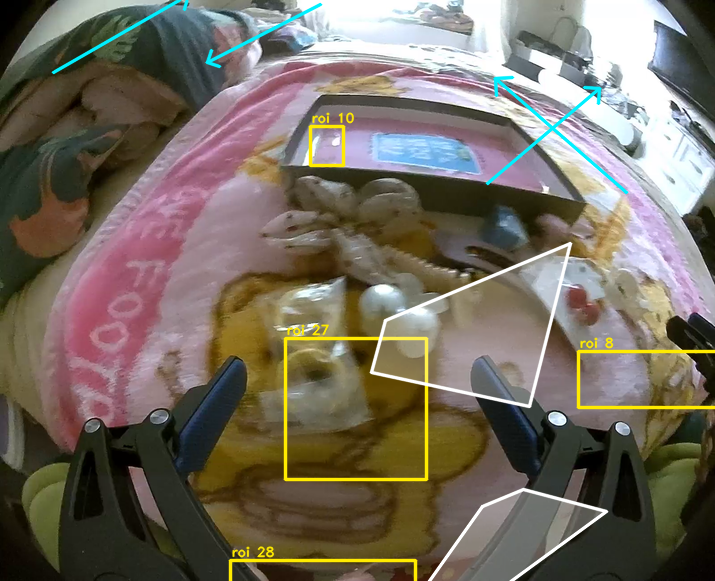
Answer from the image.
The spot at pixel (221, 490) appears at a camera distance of 0.11 metres.
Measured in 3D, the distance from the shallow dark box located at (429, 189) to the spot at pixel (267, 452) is 0.22 metres.
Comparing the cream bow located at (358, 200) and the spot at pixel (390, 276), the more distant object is the cream bow located at (358, 200).
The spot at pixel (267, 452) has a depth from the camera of 0.12 metres.
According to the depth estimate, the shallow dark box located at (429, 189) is 0.21 metres from the camera.
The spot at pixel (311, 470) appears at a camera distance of 0.12 metres.
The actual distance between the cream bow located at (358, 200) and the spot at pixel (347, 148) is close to 0.14 metres.
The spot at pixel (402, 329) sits 0.14 metres from the camera.
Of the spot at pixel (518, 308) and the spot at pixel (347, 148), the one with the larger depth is the spot at pixel (347, 148).
